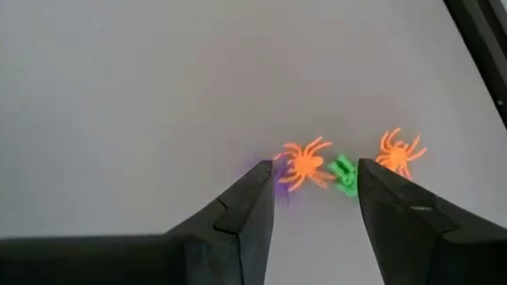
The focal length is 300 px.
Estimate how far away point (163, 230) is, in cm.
16.1
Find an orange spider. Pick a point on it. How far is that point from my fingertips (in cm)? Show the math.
Where the fingertips would meet: at (314, 176), depth ~ 10.9 cm
Orange spider: at (395, 156), depth ~ 16.7 cm
Forward = object depth - fingertip depth = 16.7 - 10.9 = 5.8 cm
Right of the fingertips ~ 5.1 cm
Down from the fingertips ~ -0.1 cm
Distance = sqrt(forward**2 + right**2 + down**2) = sqrt(5.8**2 + 5.1**2 + (-0.1)**2) = 7.7 cm
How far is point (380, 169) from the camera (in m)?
0.094
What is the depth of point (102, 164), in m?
0.160
